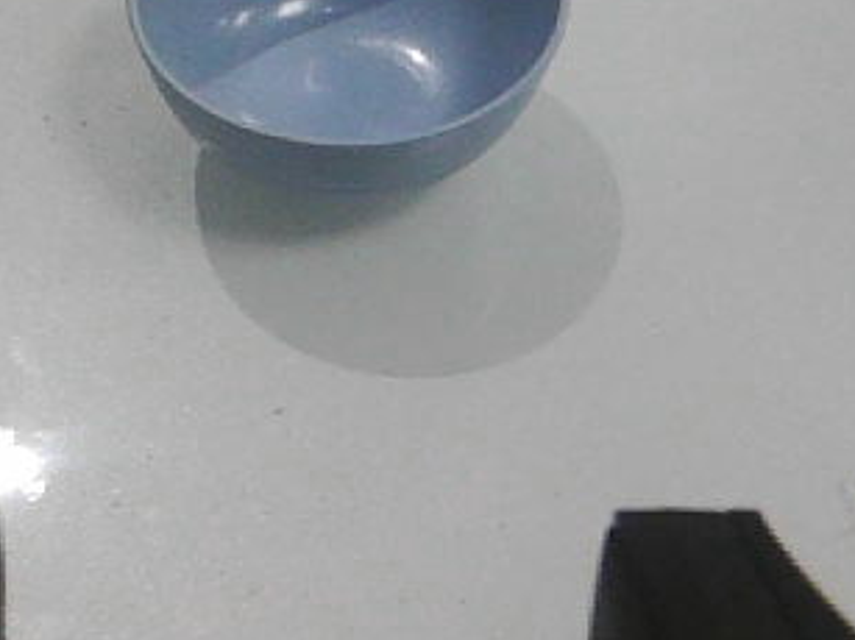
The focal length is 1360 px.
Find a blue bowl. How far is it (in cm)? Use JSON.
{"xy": [349, 15], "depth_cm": 48.1}
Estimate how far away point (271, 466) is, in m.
0.382
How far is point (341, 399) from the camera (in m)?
0.395
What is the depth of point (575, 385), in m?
0.396
